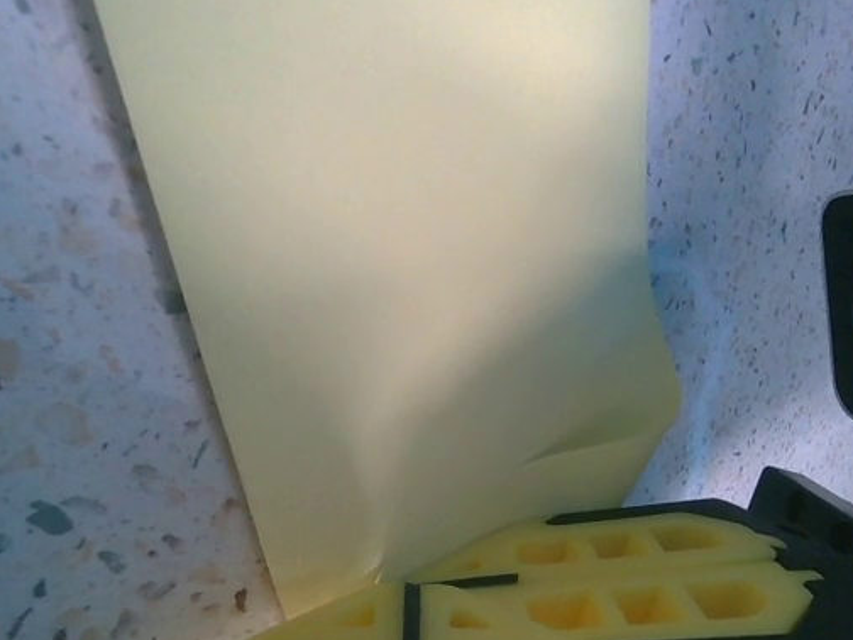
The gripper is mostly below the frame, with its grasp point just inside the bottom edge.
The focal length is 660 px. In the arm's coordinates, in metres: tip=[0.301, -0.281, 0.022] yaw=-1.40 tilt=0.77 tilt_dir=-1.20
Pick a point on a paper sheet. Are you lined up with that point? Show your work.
Paper sheet: pixel (395, 158)
Going straight down, the gripper lands at: (354, 576)
Error right in the picture: about 0.009 m
Error up in the picture: about 0.061 m
Picture right, in the arm's axes = (cos(yaw), sin(yaw)) = (cos(-1.40), sin(-1.40)) = (0.170, -0.985)
Picture up, in the arm's axes = (-sin(yaw), cos(yaw)) = (0.985, 0.170)
Move = error right * picture right + error up * picture up = 0.009 * (0.170, -0.985) + 0.061 * (0.985, 0.170) = (0.062, 0.002) m
Goal = tip + move = (0.301, -0.281) + (0.062, 0.002) = (0.363, -0.279) m
Distance to move = sqrt(0.062^2 + 0.002^2) = 0.062 m
Lined up (within 0.02 m)? 0.062 >= 0.02, so no
